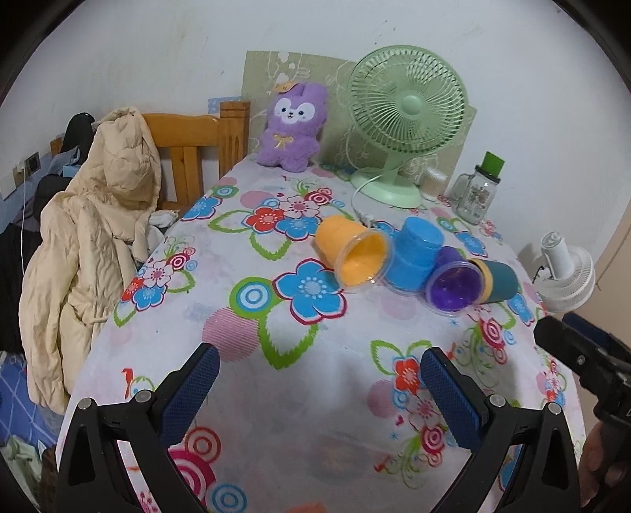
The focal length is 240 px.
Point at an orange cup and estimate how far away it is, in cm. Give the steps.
Pixel: (369, 259)
Edges: (337, 214), (375, 278)
Span in pixels = √((375 - 337)² + (278 - 214)²) = 74 px
True span ≈ 9.3 cm
Depth = focal length · true span / span in pixels = 240 · 9.3 / 74 = 30.2 cm
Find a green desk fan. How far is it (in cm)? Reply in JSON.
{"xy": [406, 97], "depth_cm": 29.0}
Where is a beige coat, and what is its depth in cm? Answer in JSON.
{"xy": [121, 193], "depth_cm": 42.6}
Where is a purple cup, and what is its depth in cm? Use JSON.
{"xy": [454, 285], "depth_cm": 30.3}
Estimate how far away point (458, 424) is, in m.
0.07
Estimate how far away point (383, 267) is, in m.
0.29
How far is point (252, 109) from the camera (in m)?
0.50
